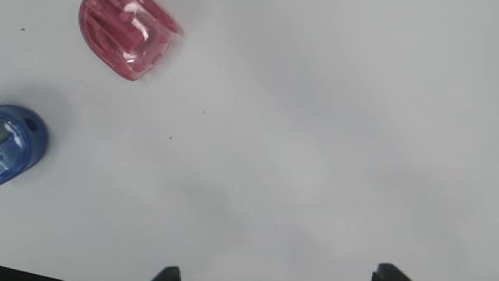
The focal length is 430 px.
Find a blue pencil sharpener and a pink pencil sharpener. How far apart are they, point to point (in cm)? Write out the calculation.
Blue pencil sharpener: at (23, 134), depth ≈ 21.8 cm
Pink pencil sharpener: at (126, 30), depth ≈ 20.6 cm
Gap across the image ≈ 7.4 cm
Depth gap = 21.8 − 20.6 = 1.2 cm
Distance = √(gap across the image² + depth gap²) = √(7.4² + 1.2²) = 7.5 cm
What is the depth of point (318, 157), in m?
0.244
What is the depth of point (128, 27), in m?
0.205
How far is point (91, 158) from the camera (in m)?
0.240
